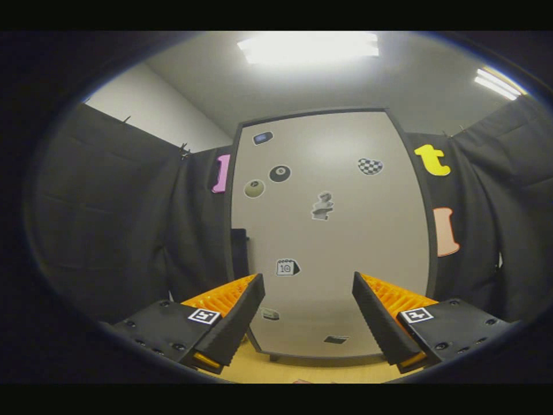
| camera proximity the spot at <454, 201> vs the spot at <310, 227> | spot at <310, 227> |
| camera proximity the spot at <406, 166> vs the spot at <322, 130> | spot at <406, 166> |
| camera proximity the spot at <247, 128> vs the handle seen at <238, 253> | handle seen at <238, 253> |
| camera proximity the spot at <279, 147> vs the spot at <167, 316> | spot at <167, 316> |
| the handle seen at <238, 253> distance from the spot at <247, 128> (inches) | 12.5 |
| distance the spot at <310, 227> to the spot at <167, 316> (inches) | 10.0 |
